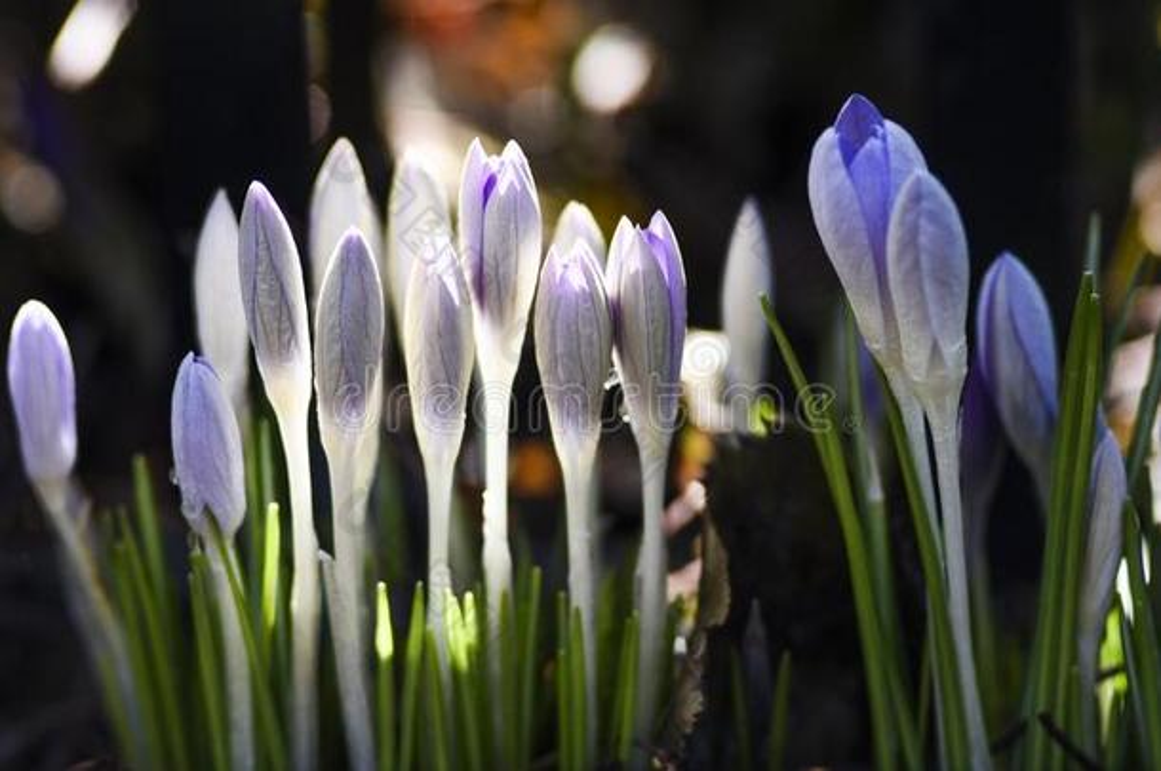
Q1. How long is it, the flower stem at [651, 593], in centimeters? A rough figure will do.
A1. 5 centimeters

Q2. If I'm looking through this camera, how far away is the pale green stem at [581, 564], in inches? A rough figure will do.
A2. 20 inches

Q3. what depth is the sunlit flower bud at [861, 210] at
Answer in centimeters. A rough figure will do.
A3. 46 centimeters

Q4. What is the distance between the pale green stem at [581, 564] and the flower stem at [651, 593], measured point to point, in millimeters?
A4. 15 millimeters

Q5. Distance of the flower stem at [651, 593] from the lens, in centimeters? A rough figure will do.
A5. 51 centimeters

